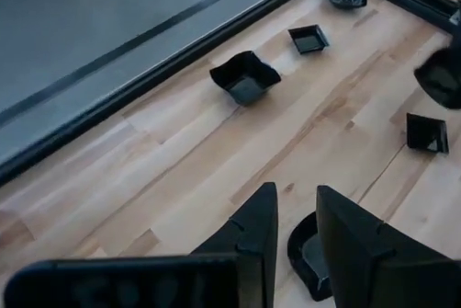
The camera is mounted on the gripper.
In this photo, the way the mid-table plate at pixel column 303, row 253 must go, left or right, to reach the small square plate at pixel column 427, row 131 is right.
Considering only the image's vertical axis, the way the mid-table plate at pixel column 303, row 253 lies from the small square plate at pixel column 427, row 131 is down.
